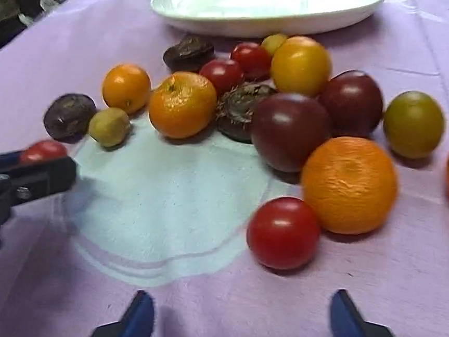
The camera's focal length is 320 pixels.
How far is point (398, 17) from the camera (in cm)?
27.6
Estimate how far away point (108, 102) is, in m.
0.206
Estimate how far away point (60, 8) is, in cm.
45.2
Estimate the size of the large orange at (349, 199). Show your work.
Real size ≈ 4.3 cm
Edges: (349, 136), (349, 235)
Apparent size = 235 − 136 = 99 px
